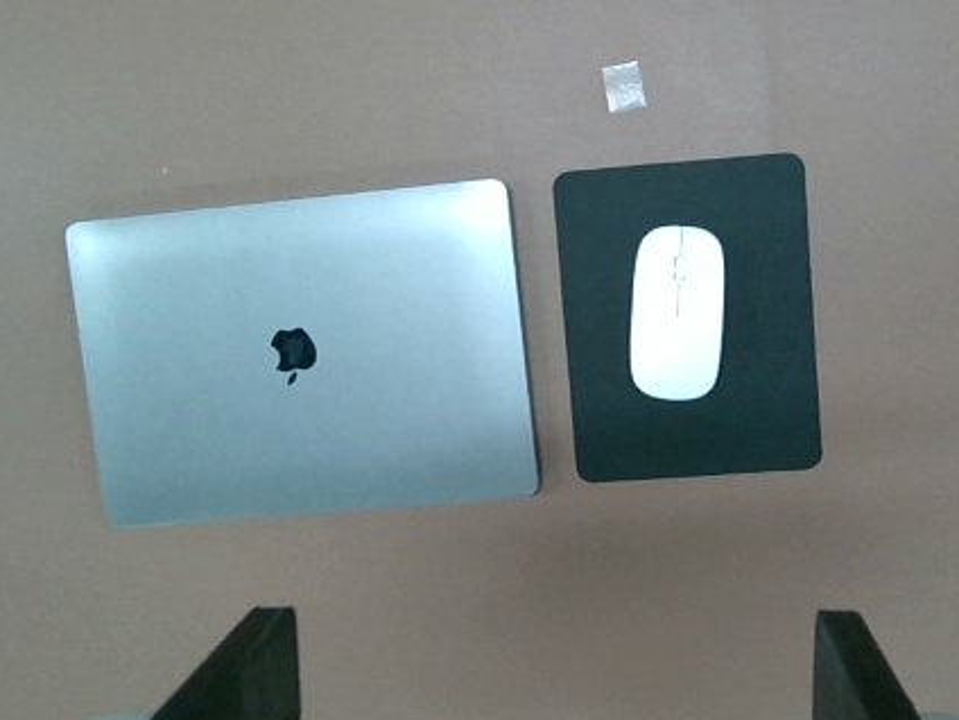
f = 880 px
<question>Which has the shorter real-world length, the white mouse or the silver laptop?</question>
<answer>the white mouse</answer>
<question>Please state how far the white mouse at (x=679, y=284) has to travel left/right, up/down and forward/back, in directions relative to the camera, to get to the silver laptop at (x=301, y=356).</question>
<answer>24.9 centimetres left / 4.8 centimetres down / 1.7 centimetres forward</answer>
